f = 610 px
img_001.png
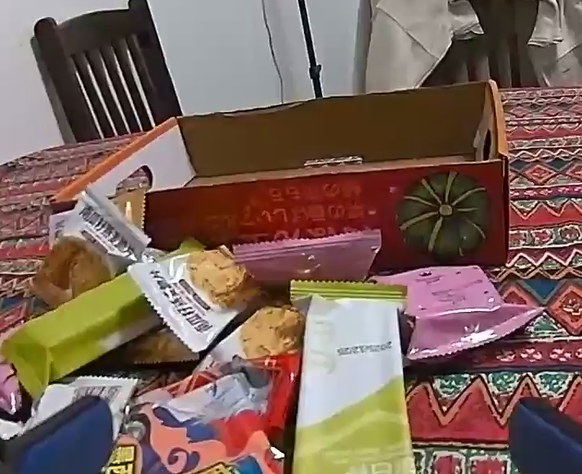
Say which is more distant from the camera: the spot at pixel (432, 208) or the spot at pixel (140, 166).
The spot at pixel (140, 166)
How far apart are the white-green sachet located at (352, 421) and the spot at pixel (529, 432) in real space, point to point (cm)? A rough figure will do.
13 centimeters
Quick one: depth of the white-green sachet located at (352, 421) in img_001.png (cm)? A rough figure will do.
23 centimeters
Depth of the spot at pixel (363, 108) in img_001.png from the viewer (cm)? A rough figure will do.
57 centimeters
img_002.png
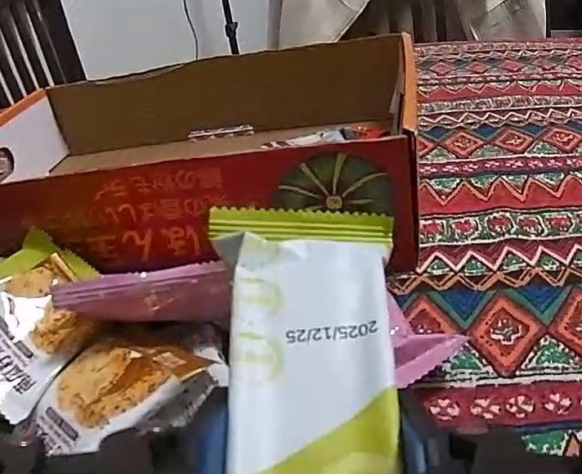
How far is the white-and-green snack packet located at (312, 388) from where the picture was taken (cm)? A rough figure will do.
12 centimeters
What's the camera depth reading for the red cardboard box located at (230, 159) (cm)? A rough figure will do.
28 centimeters
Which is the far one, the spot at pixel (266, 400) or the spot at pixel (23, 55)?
The spot at pixel (23, 55)
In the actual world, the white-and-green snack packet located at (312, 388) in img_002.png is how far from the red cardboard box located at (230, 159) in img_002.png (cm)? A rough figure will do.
17 centimeters
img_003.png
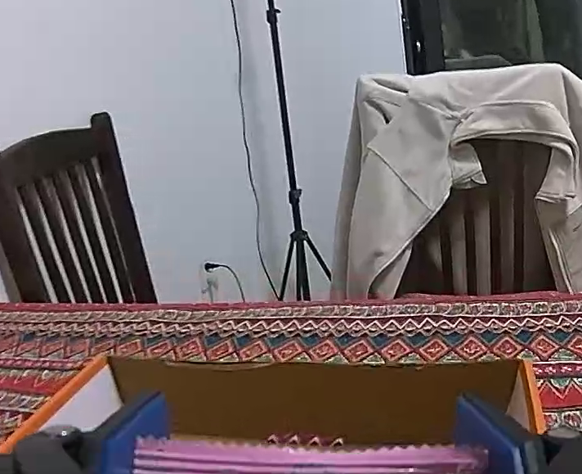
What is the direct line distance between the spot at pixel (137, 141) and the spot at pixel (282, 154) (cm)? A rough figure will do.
62 centimeters
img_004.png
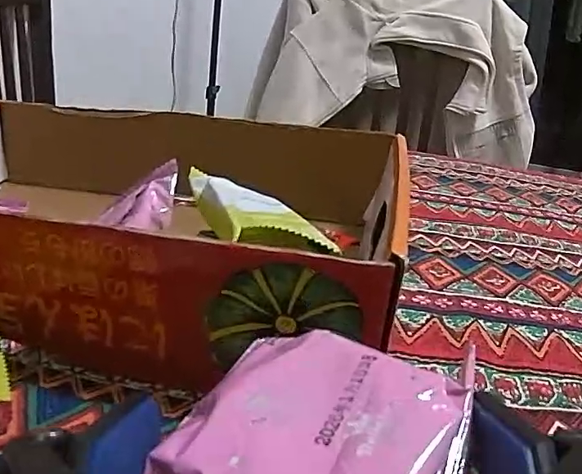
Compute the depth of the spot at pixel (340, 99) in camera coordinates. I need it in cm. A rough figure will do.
118 centimeters
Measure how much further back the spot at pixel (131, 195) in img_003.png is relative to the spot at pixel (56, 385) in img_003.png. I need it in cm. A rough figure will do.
78 centimeters
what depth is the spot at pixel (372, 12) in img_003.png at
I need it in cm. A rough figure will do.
183 centimeters
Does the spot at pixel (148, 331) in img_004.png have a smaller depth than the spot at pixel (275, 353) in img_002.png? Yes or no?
No
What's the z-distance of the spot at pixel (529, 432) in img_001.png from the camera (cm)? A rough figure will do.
11 centimeters
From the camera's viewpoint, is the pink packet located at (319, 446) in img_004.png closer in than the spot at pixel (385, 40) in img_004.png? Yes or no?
Yes
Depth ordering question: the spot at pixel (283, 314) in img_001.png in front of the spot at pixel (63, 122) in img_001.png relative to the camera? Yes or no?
Yes
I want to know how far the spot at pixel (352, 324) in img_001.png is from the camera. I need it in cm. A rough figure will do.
28 centimeters
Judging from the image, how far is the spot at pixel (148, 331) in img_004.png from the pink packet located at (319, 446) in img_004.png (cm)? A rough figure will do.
14 centimeters
